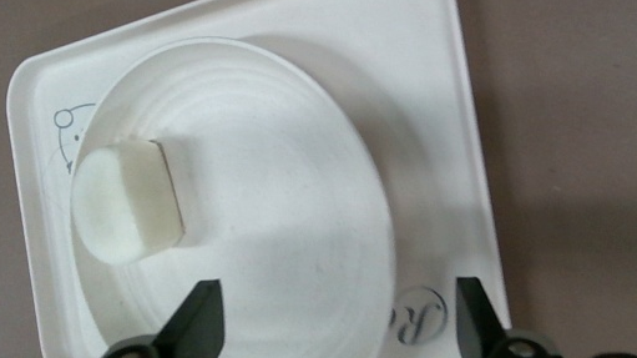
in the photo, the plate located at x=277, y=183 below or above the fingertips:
above
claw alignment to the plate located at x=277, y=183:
left: 4 centimeters and up: 2 centimeters
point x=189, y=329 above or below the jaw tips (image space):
below
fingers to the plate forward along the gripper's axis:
9 centimeters
